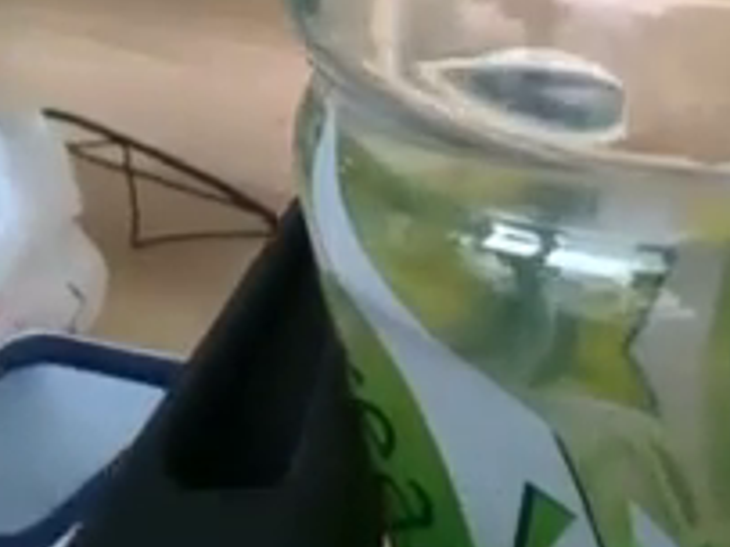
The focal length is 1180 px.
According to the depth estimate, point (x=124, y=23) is 77 centimetres from the camera.
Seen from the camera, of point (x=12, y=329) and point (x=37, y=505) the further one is point (x=12, y=329).
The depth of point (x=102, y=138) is 79 centimetres.
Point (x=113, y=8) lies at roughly 77 centimetres from the camera.
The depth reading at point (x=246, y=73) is 72 centimetres.
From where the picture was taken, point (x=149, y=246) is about 67 centimetres away.
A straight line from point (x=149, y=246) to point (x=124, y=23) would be 18 centimetres long.
